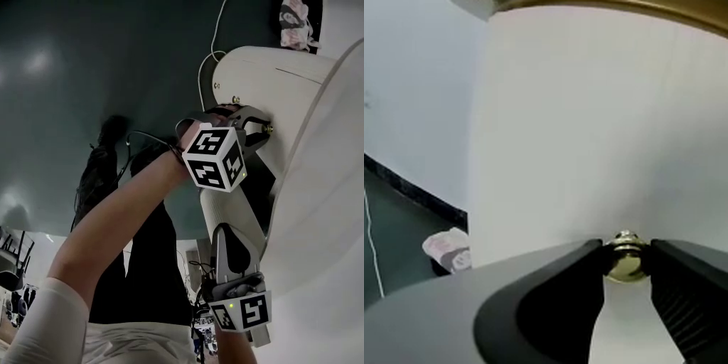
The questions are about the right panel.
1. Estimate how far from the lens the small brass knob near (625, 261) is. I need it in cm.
10.3 cm
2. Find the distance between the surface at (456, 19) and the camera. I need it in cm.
74.3 cm
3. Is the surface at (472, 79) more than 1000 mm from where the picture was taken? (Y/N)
N
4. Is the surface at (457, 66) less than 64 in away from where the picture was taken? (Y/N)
Y
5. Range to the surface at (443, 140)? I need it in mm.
918 mm
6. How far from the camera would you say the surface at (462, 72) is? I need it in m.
0.789 m
